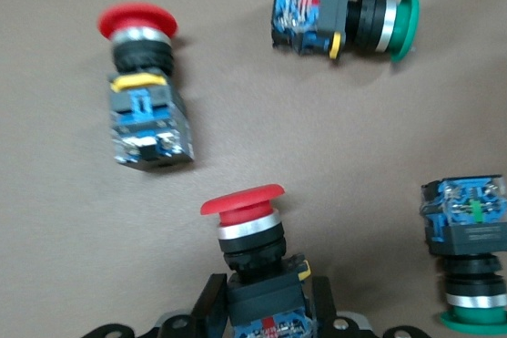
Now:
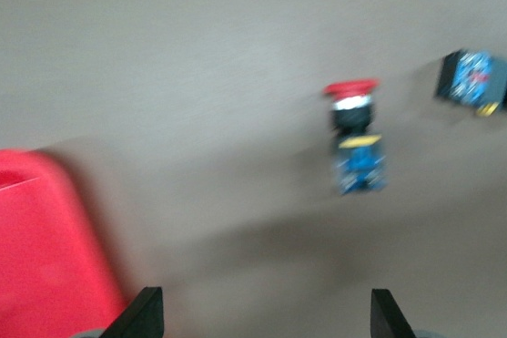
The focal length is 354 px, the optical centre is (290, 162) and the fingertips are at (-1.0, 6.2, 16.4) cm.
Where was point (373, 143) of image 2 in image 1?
[149, 84]
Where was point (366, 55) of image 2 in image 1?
out of view
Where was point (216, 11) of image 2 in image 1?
out of view
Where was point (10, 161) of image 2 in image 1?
out of view
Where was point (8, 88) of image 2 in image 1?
out of view
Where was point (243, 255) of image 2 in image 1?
out of view
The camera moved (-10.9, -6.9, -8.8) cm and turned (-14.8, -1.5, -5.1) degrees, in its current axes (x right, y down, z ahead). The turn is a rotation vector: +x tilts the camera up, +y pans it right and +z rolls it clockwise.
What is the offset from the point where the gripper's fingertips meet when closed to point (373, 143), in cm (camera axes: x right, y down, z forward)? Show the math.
Same point in image 1: (149, 84)
Lens distortion: small
With the camera's turn undone = (149, 84) rotated by (14.8, 1.5, 5.1) degrees = (158, -32)
Shift in x = 158 - 373 = -215 px
Pixels from centre = 158 - 290 = -132 px
Depth = (focal length * move right - pixels from centre * move ahead) / shift = (354 * (-10.9) - (-132) * (-8.8)) / (-215) = (-3858.6 - 1161.6) / (-215) = -5020.2 / (-215) = 23.3 cm
Right of the camera = (x - centre x) * depth / focal length = (373 - 290) * 23.3 / 354 = 5.5 cm
Down from the camera = (y - centre y) * depth / focal length = (143 - 162) * 23.3 / 354 = -1.3 cm
Offset = (right, down, depth) - fingertips = (5.5, -1.3, 23.3) - (-1.0, 6.2, 16.4) = (6.5, -7.5, 6.9) cm
Would the fingertips close on that exact spot? no
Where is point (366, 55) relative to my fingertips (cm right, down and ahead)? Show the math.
Same point in image 1: out of view, so can't triangulate
Depth: about 26.6 cm
Right of the camera = (x - centre x) * depth / focal length = (366 - 290) * 26.6 / 354 = 5.7 cm
Down from the camera = (y - centre y) * depth / focal length = (55 - 162) * 26.6 / 354 = -8.0 cm
Offset = (right, down, depth) - fingertips = (5.7, -8.0, 26.6) - (-1.0, 6.2, 16.4) = (6.7, -14.2, 10.2) cm
Would the fingertips close on that exact spot? no
